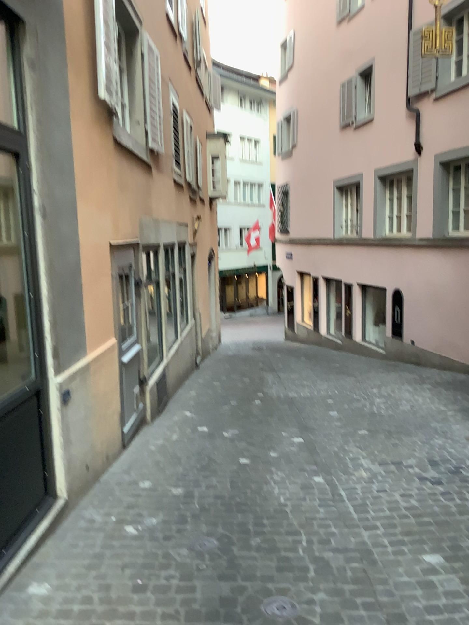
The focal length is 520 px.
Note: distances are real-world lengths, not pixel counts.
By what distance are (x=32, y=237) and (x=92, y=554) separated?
6.34 feet

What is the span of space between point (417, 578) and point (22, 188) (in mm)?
3158

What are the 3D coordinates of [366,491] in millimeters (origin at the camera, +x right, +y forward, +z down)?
(1001, 3969, 1378)

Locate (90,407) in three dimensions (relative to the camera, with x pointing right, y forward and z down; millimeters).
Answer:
(-1148, 4109, 769)

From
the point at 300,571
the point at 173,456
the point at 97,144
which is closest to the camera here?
the point at 300,571

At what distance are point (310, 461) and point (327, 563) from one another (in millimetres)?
1722

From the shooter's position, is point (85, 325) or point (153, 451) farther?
point (153, 451)

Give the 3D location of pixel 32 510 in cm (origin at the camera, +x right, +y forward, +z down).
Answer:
(-122, 311, 120)

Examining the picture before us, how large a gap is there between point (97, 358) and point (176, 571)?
6.40 feet

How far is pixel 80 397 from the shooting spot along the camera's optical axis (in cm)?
392

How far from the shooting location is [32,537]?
305 centimetres

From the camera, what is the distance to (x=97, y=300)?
14.2 ft

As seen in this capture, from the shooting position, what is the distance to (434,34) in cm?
450

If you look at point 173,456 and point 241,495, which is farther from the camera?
point 173,456

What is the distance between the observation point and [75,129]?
12.8 feet

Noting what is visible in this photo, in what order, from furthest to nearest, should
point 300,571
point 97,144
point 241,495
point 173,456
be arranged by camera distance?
point 173,456
point 97,144
point 241,495
point 300,571

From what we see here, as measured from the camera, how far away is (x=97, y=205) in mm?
4352

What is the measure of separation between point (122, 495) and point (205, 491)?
0.63 meters

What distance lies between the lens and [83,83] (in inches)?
162

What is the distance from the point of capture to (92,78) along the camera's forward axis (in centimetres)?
430

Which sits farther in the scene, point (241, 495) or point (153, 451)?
point (153, 451)

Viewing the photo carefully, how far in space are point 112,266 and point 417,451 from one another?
3.31 metres

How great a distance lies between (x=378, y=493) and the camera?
154 inches
